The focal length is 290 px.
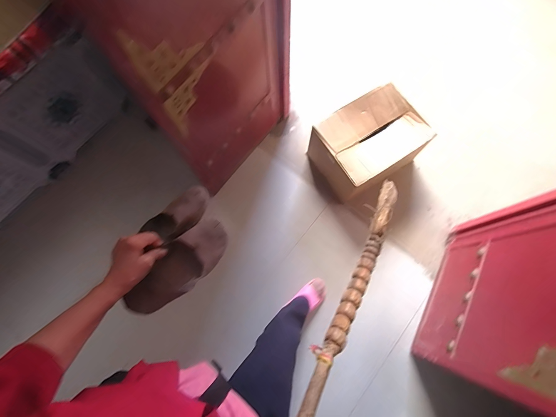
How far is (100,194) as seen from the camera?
1.487m

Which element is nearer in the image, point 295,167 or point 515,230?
point 515,230

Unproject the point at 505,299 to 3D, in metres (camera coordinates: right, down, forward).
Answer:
(0.654, 0.263, 0.832)

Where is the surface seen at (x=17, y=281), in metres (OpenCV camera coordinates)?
(-1.228, 0.345, 1.365)

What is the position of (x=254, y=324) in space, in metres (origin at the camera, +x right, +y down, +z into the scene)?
(-0.102, 0.496, 1.234)

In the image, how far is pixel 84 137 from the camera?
4.521 ft

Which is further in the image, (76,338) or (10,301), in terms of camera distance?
(10,301)

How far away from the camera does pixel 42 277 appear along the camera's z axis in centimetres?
142.1

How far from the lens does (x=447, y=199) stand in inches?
54.63

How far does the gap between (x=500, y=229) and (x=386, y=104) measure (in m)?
0.664

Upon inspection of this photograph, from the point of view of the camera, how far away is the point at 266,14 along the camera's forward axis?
894 millimetres

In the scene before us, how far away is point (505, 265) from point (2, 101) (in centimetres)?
174.6

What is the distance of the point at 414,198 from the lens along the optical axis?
1410mm

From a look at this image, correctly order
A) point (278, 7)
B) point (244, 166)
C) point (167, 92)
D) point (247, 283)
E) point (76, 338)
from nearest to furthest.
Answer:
point (76, 338) → point (167, 92) → point (278, 7) → point (247, 283) → point (244, 166)

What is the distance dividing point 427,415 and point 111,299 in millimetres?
1334

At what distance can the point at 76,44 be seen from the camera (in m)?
1.107

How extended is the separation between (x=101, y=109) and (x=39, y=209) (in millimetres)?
553

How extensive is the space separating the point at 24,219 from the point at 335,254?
4.714 feet

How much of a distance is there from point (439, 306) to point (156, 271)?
3.457 ft

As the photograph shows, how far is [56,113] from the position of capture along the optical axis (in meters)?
1.211

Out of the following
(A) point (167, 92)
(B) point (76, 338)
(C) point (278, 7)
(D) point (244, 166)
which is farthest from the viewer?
(D) point (244, 166)

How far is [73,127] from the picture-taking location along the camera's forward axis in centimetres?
131.1

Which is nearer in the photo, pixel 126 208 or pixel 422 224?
pixel 422 224
